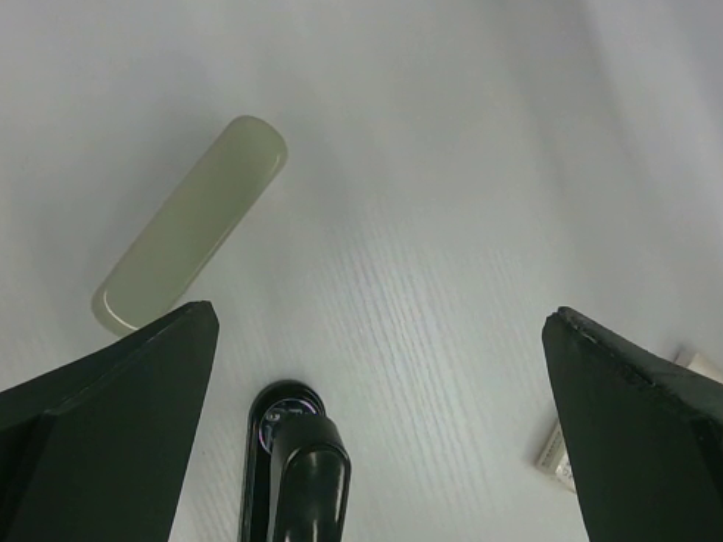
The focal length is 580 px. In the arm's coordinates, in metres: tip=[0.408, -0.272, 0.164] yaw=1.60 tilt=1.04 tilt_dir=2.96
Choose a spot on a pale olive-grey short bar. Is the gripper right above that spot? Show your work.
Pale olive-grey short bar: pixel (193, 226)
Going straight down, the gripper lands at: (282, 324)
Gap right in the picture: about -0.044 m
Gap up in the picture: about 0.038 m
Picture right, in the arm's axes = (cos(yaw), sin(yaw)) = (cos(1.60), sin(1.60)) = (-0.029, 1.000)
Picture up, in the arm's axes = (-sin(yaw), cos(yaw)) = (-1.000, -0.029)
Move = gap right * picture right + gap up * picture up = -0.044 * (-0.029, 1.000) + 0.038 * (-1.000, -0.029) = (-0.037, -0.045) m
Goal = tip + move = (0.408, -0.272) + (-0.037, -0.045) = (0.371, -0.317) m
Distance to move = sqrt((-0.037)^2 + (-0.045)^2) = 0.058 m
Lined up (within 0.02 m)? 0.058 >= 0.02, so no
